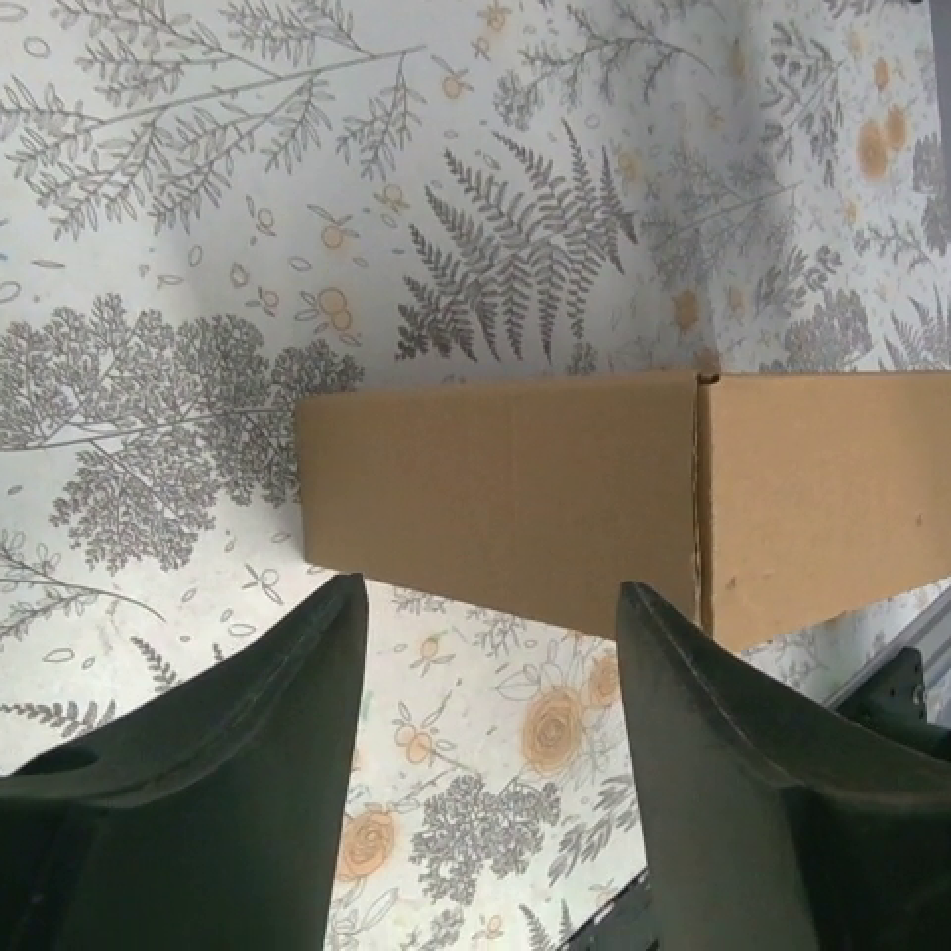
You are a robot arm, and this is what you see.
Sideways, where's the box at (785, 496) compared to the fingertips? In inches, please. Right by 2.6 in.
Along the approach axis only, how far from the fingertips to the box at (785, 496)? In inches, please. Around 1.6 in.
